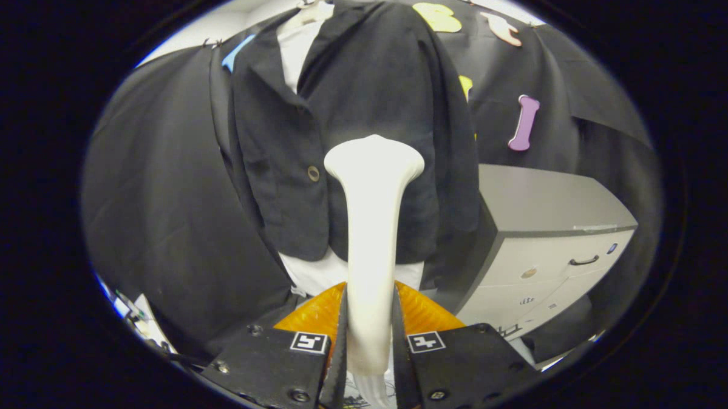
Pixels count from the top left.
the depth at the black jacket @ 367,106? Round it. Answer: 25 cm.
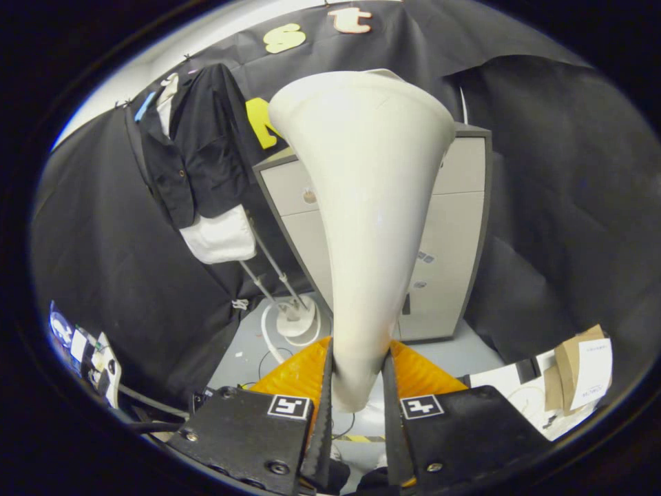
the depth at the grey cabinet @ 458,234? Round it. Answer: 47 cm.
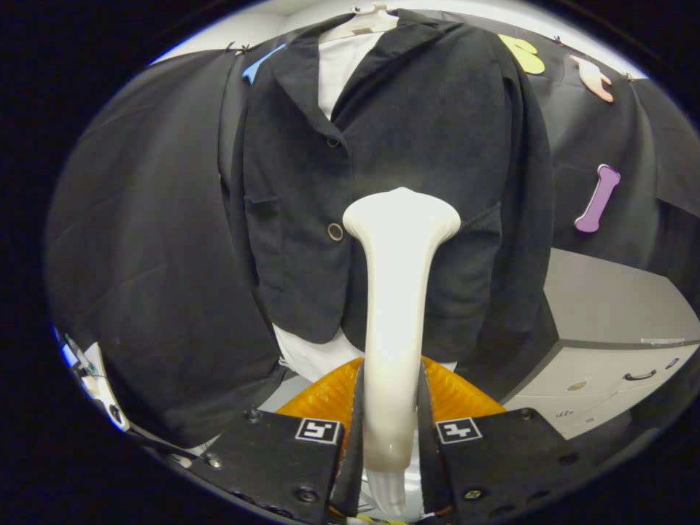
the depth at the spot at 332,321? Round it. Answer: 32 cm.
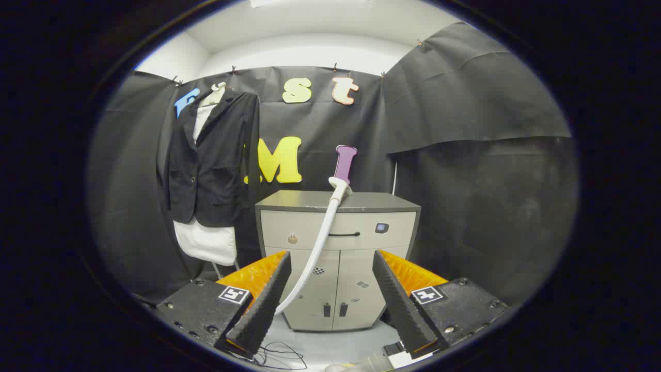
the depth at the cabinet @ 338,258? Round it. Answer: 51 cm.
